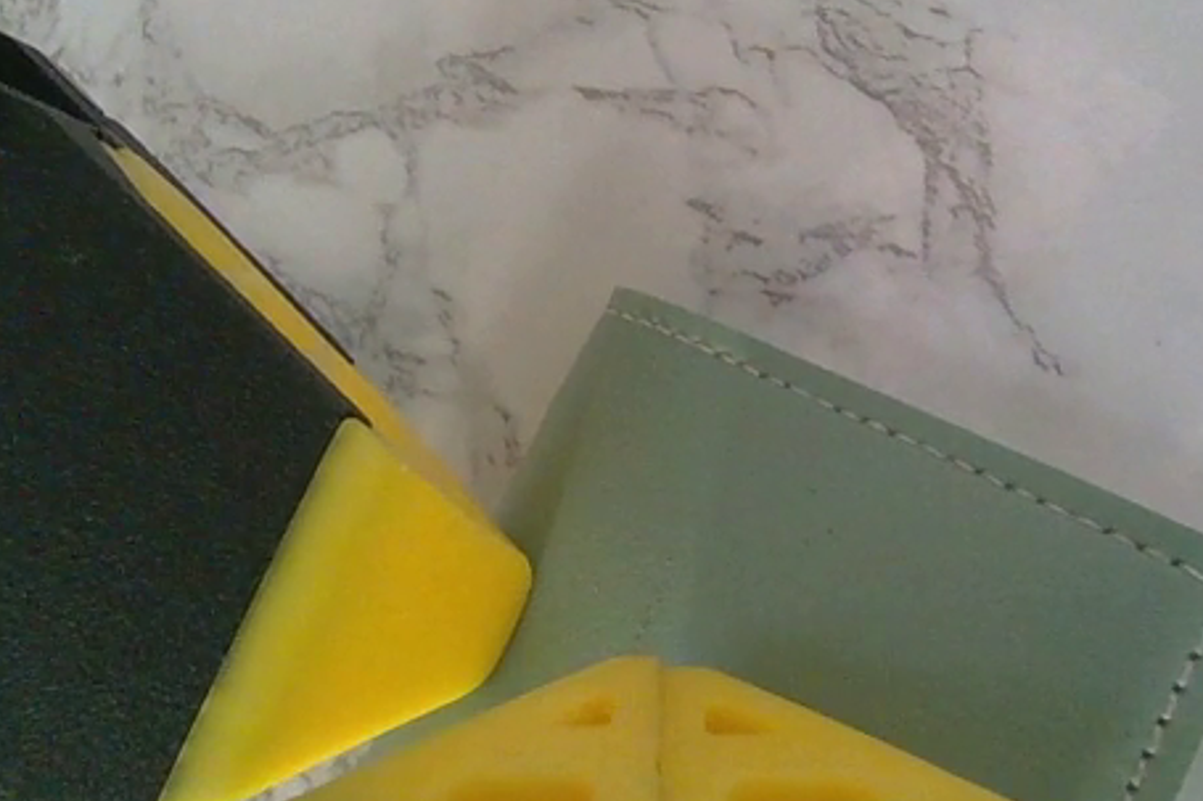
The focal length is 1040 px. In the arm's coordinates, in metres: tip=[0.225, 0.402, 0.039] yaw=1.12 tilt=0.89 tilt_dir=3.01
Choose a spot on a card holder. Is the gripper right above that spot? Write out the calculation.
Card holder: at (918, 551)
Spot straight below the gripper: (747, 730)
Gap right in the picture ≈ 0.023 m
Gap up in the picture ≈ 0.014 m
Picture right, in the arm's axes = (cos(yaw), sin(yaw)) = (cos(1.12), sin(1.12)) = (0.436, 0.900)
Picture up, in the arm's axes = (-sin(yaw), cos(yaw)) = (-0.900, 0.436)
Move = gap right × picture right + gap up × picture up = 0.023 × (0.436, 0.900) + 0.014 × (-0.900, 0.436) = (-0.003, 0.027) m
Target = tip + move = (0.225, 0.402) + (-0.003, 0.027) = (0.222, 0.429) m
Distance to move = √((-0.003)² + 0.027²) = 0.027 m
Lined up (within 0.02 m)? 0.027 ≥ 0.02, so no
